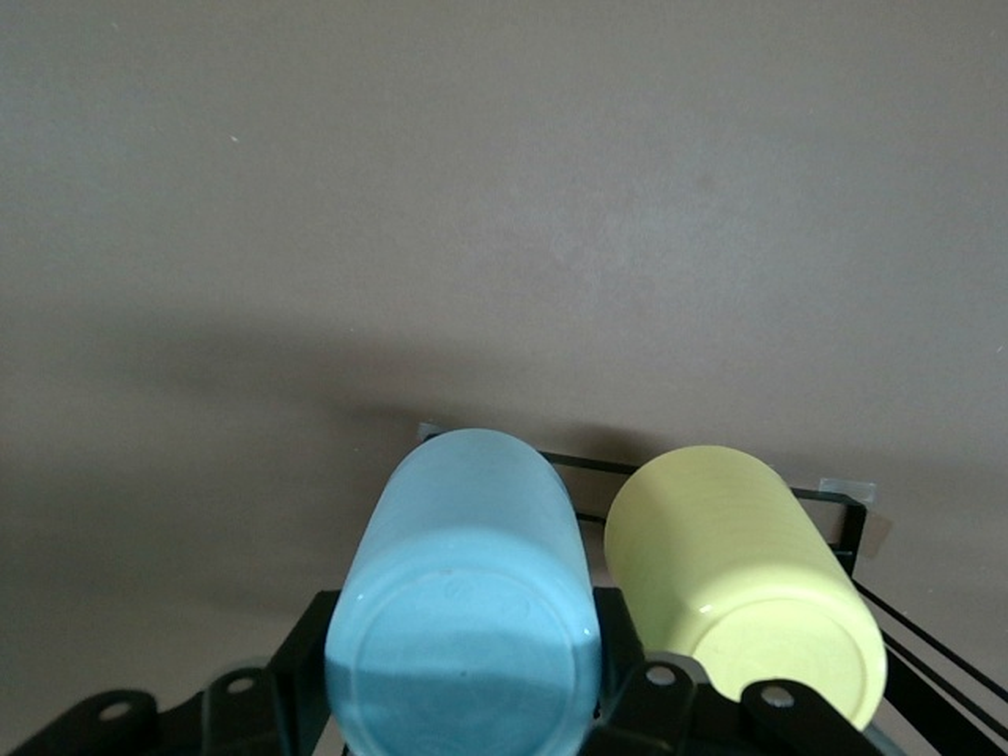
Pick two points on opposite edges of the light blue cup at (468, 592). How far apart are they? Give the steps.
Actual size ≈ 5.4 cm
Edges: (342, 592), (589, 592)
Size in pixels = 589 − 342 = 247 px
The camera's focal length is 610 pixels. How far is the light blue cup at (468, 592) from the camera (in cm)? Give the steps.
Distance = focal length × actual size ÷ size in pixels = 610 × 5.4 ÷ 247 = 13.3 cm
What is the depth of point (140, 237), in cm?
28.2
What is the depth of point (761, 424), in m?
0.31
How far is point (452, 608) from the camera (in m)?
0.13
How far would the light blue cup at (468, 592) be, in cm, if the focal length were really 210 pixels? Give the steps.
Distance = focal length × actual size ÷ size in pixels = 210 × 5.4 ÷ 247 = 4.6 cm
